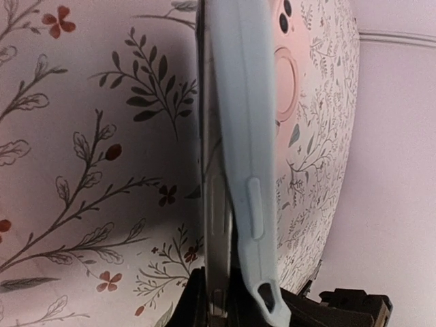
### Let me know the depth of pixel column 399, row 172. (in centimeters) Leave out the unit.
51.0

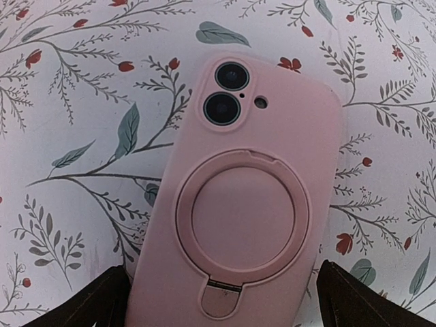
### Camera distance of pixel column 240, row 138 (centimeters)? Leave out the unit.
9.9

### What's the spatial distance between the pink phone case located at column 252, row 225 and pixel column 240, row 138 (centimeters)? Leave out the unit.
3.7

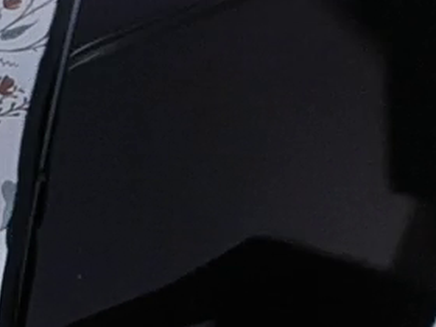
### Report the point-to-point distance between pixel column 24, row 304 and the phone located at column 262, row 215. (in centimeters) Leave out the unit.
4.8

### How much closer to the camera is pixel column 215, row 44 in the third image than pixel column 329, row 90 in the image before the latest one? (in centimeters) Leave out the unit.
3.1

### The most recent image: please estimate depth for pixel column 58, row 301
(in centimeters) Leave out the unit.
8.9

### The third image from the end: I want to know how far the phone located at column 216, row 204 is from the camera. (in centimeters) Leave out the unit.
5.5

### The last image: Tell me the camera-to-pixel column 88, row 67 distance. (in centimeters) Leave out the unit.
8.1

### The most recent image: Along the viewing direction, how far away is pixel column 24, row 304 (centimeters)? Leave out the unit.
9.1

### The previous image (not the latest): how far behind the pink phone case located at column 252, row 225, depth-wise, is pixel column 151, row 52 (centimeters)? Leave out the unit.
2.6

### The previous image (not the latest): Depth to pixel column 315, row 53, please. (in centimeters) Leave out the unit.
12.4

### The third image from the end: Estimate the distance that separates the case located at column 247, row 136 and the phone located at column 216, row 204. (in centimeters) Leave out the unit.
1.9

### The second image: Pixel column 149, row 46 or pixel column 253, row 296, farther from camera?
pixel column 149, row 46

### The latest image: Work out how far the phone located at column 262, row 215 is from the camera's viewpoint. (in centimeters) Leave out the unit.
7.6

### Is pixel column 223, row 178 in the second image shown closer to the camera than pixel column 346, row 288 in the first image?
yes

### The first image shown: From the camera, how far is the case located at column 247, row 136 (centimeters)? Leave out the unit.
4.5

